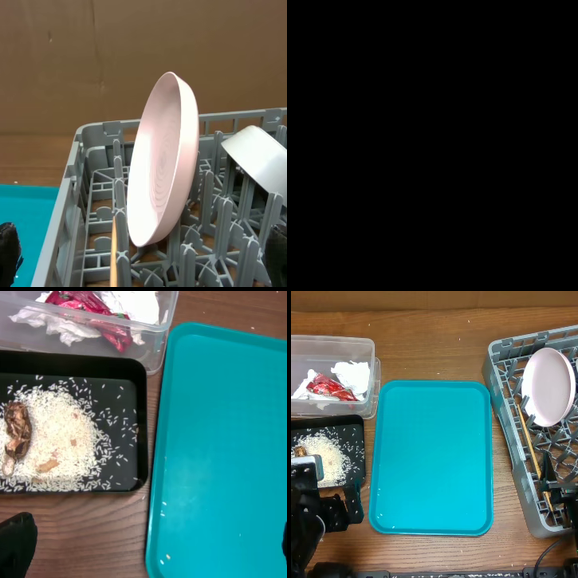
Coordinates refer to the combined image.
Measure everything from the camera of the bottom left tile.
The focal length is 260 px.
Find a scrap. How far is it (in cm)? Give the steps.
Pixel: (15, 434)
Endpoints: (16, 461), (18, 402)
Apparent size = √((18 - 16)² + (461 - 402)²) = 59 px
True size ≈ 7.6 cm
Distance = focal length · true size / apparent size = 260 · 7.6 / 59 = 33.5 cm
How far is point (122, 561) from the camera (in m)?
0.309
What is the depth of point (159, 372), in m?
0.410
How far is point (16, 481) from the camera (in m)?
0.316
